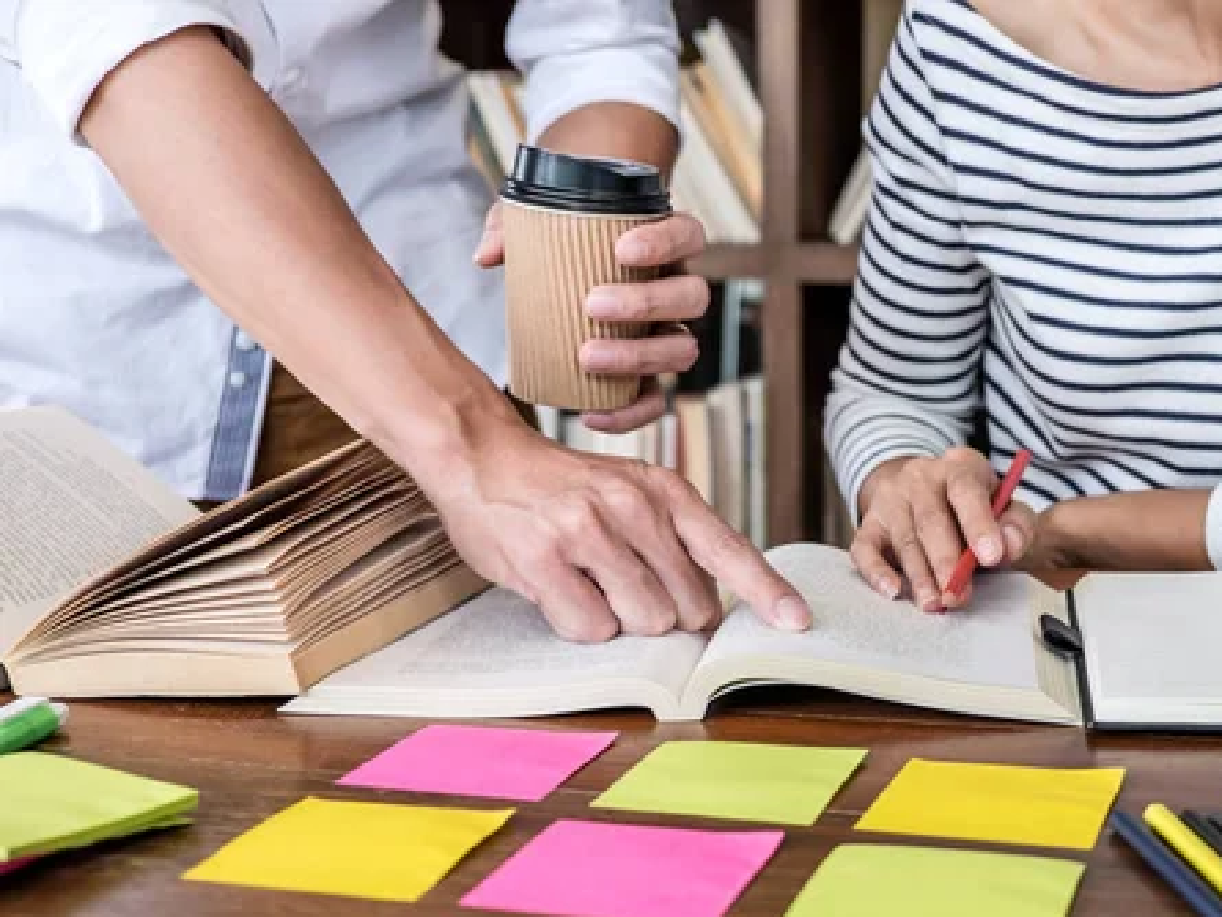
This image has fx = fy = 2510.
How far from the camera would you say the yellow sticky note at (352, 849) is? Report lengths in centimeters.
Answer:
73.0 cm
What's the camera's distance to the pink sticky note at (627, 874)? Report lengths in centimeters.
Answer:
70.7 cm
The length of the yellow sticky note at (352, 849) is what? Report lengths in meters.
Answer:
0.097 m
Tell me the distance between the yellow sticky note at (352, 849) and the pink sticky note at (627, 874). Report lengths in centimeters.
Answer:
8.5 cm
